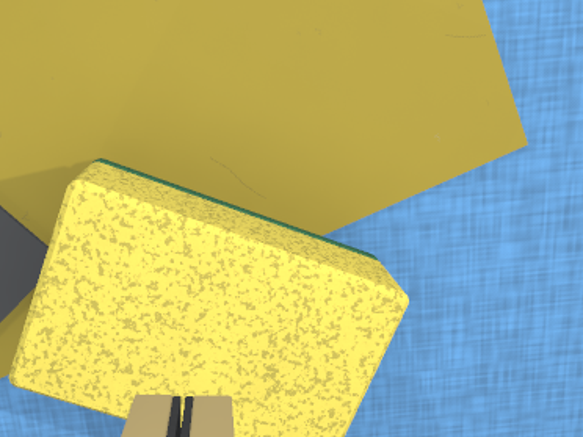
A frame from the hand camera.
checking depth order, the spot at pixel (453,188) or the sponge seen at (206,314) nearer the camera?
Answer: sponge seen at (206,314)
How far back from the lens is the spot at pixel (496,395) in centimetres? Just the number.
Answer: 24.7
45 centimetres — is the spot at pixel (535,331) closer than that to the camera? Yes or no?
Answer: Yes
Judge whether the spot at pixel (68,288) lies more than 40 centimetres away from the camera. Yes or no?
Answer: No
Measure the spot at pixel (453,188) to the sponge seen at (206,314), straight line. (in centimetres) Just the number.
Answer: 10.3
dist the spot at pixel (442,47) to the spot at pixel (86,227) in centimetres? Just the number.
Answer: 13.1
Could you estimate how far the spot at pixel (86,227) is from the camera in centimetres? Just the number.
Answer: 16.6
